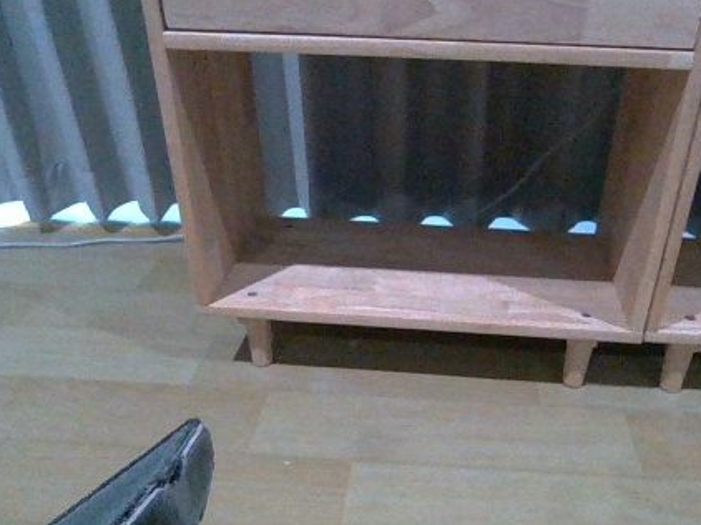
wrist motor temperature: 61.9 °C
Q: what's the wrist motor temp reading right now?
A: 61.9 °C
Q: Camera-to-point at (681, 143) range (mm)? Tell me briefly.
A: That's 707 mm.
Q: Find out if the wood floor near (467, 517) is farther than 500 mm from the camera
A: yes
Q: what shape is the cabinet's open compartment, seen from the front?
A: roughly rectangular
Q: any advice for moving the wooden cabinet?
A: lift it, don't drag it by the legs
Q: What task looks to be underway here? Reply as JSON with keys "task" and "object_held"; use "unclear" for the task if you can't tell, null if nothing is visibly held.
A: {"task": "unclear", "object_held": null}
